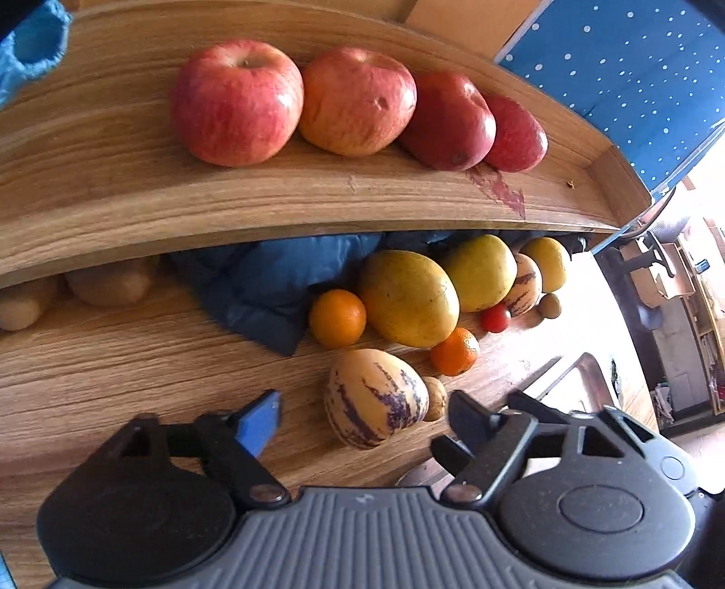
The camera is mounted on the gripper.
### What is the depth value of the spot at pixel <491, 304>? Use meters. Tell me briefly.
The estimated depth of the spot at pixel <491, 304> from the camera is 0.231 meters.

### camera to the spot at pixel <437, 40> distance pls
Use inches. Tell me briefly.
In camera coordinates, the spot at pixel <437, 40> has a depth of 6.5 inches.

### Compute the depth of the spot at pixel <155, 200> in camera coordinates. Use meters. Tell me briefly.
Looking through the camera, the spot at pixel <155, 200> is about 0.121 meters away.

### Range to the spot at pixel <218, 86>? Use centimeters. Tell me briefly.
The spot at pixel <218, 86> sits 9.8 centimeters from the camera.

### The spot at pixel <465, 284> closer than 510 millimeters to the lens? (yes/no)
Yes.

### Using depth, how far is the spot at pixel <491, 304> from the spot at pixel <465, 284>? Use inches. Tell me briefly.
From the spot at pixel <491, 304> to the spot at pixel <465, 284> it is 1.1 inches.

